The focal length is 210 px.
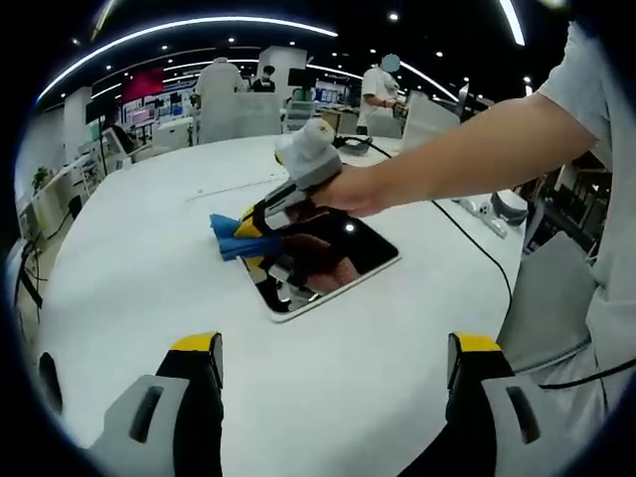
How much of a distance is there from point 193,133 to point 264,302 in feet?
9.329

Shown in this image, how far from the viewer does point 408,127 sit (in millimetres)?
976

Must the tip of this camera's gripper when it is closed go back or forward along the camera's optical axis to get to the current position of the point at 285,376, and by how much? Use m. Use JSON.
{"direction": "forward", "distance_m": 0.049}

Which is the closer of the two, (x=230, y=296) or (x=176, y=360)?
(x=176, y=360)

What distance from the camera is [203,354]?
73 mm

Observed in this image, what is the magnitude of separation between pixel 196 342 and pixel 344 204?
226mm

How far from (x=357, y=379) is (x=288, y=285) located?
0.458 ft

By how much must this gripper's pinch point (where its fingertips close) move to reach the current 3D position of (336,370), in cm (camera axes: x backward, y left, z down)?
(-6.2, -0.9, 7.8)

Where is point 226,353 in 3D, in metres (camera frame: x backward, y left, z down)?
(-0.178, 0.108, 0.114)

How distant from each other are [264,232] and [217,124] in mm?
930

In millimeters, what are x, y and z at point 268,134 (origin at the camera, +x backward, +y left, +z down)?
(-1028, 342, -606)

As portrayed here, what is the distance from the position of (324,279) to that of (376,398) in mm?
163

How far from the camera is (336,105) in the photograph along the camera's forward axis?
4742 mm

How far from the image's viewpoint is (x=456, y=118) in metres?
1.176

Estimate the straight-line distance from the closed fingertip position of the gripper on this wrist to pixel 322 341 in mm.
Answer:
103

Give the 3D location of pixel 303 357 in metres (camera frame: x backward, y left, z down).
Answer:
(-0.193, 0.027, 0.117)

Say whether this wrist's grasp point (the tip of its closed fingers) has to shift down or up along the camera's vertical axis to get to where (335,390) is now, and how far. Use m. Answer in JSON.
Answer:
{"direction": "down", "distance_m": 0.092}

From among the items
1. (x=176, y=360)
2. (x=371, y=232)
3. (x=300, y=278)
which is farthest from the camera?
(x=371, y=232)

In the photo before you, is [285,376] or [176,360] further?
[285,376]

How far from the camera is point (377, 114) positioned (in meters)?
1.401

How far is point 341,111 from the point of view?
4003mm

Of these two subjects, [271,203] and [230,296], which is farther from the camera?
[271,203]

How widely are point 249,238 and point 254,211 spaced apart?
0.041m

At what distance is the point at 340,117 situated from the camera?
3.887m

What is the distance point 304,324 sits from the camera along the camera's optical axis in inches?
8.83

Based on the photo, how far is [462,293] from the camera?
0.290 m

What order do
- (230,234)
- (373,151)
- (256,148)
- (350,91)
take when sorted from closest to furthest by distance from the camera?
(230,234), (256,148), (373,151), (350,91)
